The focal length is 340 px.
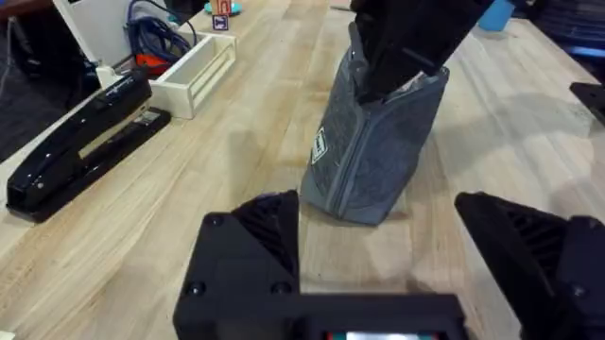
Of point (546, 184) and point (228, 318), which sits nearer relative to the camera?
point (228, 318)

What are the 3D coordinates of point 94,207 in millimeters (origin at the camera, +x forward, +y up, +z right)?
(308, -30, -184)

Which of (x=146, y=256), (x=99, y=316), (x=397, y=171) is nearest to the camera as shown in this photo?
(x=99, y=316)

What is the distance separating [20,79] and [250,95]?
2448mm

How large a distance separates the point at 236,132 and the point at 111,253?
0.192 metres

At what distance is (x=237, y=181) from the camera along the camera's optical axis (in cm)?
34.6

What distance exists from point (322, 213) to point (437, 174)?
5.67 inches

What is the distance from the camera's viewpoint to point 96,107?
32.9 cm

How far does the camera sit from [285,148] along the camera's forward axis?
1.286ft

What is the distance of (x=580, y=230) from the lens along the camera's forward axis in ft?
0.473

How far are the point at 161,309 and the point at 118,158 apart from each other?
0.597 ft

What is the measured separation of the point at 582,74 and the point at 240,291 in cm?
75.2

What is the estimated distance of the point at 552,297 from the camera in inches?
4.87

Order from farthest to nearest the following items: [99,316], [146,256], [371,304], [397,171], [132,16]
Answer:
[132,16], [397,171], [146,256], [99,316], [371,304]

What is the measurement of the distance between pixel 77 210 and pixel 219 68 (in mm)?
297

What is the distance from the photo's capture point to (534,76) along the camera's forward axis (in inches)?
23.14

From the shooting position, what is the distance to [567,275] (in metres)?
0.126

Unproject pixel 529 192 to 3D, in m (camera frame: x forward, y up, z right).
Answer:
(0.360, -0.020, 0.241)

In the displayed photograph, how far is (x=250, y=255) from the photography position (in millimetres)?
132

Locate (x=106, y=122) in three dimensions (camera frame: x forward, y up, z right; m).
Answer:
(0.335, 0.050, -0.188)

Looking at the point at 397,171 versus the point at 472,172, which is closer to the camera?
the point at 397,171

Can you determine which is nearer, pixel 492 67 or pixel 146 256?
pixel 146 256

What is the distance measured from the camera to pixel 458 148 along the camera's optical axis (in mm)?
412
